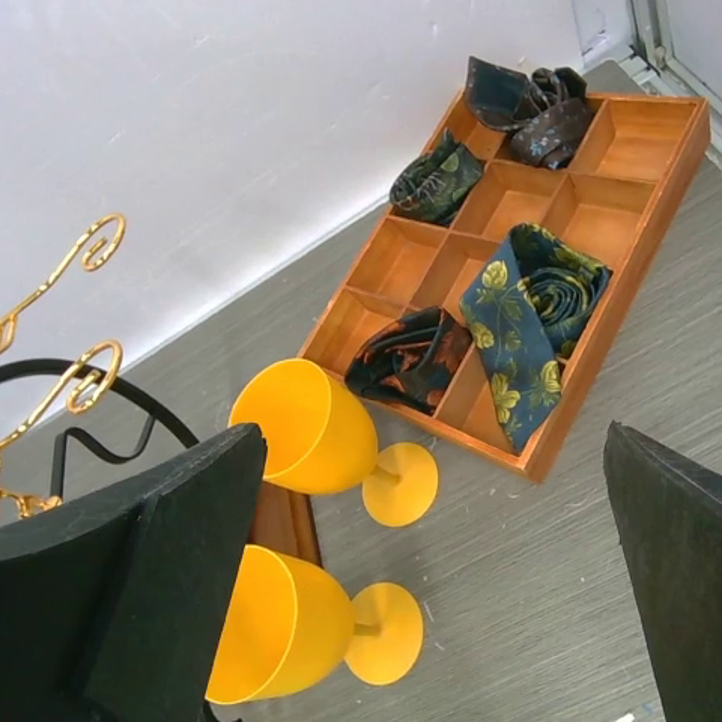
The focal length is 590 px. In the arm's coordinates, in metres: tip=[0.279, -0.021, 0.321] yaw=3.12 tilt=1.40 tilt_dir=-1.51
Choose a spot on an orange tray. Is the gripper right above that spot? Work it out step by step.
Orange tray: at (629, 286)
Where the gripper would land: (638, 598)
Offset right in the picture: about 0.034 m
Offset up in the picture: about 0.231 m
Picture right, in the arm's axes = (cos(yaw), sin(yaw)) = (cos(3.12), sin(3.12)) = (-1.000, 0.022)
Picture up, in the arm's axes = (-sin(yaw), cos(yaw)) = (-0.022, -1.000)
Move = offset right * picture right + offset up * picture up = 0.034 * (-1.000, 0.022) + 0.231 * (-0.022, -1.000) = (-0.039, -0.230) m
Goal = tip + move = (0.279, -0.021) + (-0.039, -0.230) = (0.240, -0.251) m
Length of the move = sqrt((-0.039)^2 + (-0.230)^2) = 0.233 m
Lined up (within 0.02 m)? 0.233 >= 0.02, so no
